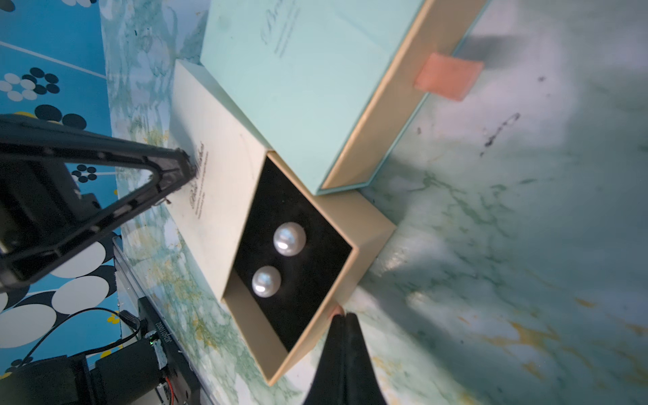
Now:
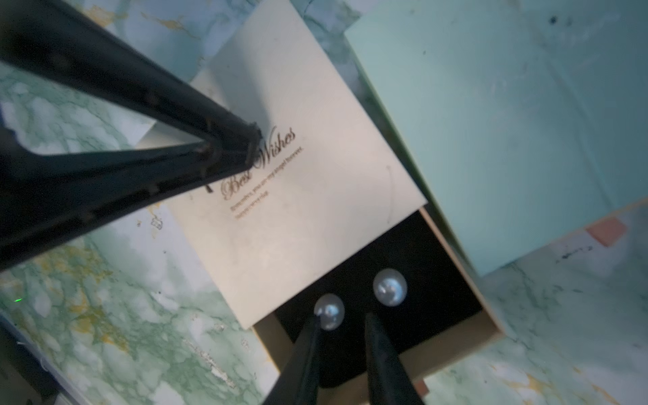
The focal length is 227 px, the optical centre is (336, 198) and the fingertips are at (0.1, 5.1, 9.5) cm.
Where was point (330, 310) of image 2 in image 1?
[263, 279]
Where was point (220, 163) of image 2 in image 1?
[161, 181]
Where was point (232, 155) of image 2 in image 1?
[169, 174]
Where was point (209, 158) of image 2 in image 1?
[154, 180]
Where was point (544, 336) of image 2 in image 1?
[509, 260]
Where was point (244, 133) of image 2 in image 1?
[170, 156]
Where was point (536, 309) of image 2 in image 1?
[483, 226]
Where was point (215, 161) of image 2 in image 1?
[157, 180]
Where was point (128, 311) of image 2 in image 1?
[212, 319]
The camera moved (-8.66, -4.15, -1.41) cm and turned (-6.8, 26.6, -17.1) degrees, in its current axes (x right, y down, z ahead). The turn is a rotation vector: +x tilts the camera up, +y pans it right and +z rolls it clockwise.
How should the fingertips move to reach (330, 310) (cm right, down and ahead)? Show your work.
Match in image 1: (263, 279)
Lens distortion: small
Corrected for the turn = (263, 279) rotated by (6.8, -26.6, 17.1) degrees = (94, 221)
Shift in x = 94 - 330 = -236 px
Pixels from centre = 94 - 336 = -242 px
Depth = (focal length × move right - pixels from centre × move ahead) / shift = (227 × (-8.66) - (-242) × (-1.41)) / (-236) = (-1965.82 - 341.22) / (-236) = -2307.04 / (-236) = 9.8 cm
Right of the camera ≈ -0.2 cm
Down from the camera ≈ 4.5 cm
From the fingertips = (right, down, depth) - fingertips = (-0.2, 4.5, 9.8) - (0.1, 5.1, 9.5) = (-0.3, -0.6, 0.3) cm
Between the fingers? yes
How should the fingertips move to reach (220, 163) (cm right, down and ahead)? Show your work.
Match in image 1: (161, 181)
Lens distortion: small
Corrected for the turn = (161, 181) rotated by (6.8, -26.6, 17.1) degrees = (-114, 7)
Shift in x = -114 - 220 = -334 px
Pixels from centre = -114 - 336 = -450 px
Depth = (focal length × move right - pixels from centre × move ahead) / shift = (227 × (-8.66) - (-450) × (-1.41)) / (-334) = (-1965.82 - 634.5) / (-334) = -2600.32 / (-334) = 7.8 cm
Right of the camera = (x - centre x) × depth / focal length = (220 - 336) × 7.8 / 227 = -4.0 cm
Down from the camera = (y - centre y) × depth / focal length = (163 - 198) × 7.8 / 227 = -1.2 cm
From the fingertips = (right, down, depth) - fingertips = (-4.0, -1.2, 7.8) - (0.1, 5.1, 9.5) = (-4.1, -6.3, -1.7) cm
Between the fingers? no
